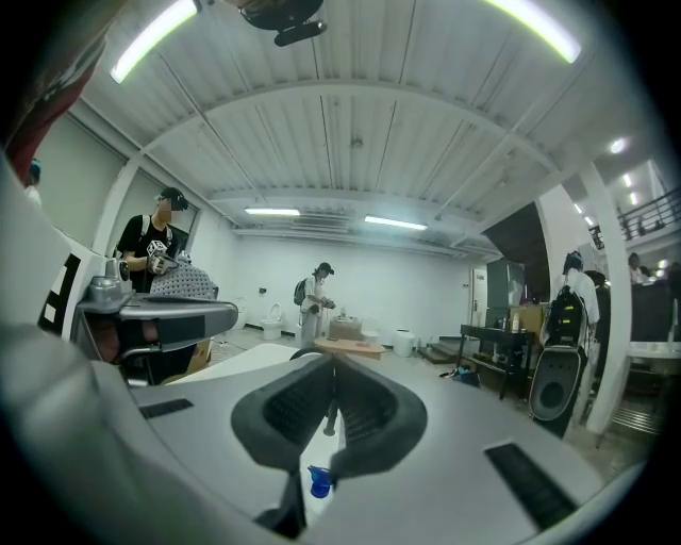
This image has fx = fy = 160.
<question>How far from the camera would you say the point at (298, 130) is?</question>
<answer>1442 mm</answer>
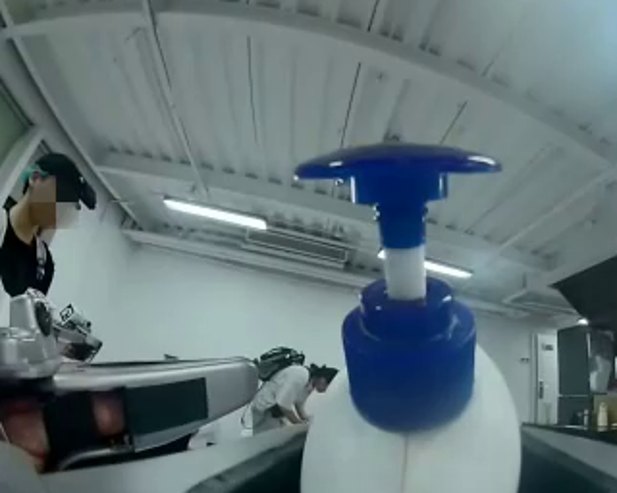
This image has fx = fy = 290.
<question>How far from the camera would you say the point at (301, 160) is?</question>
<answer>2610 mm</answer>
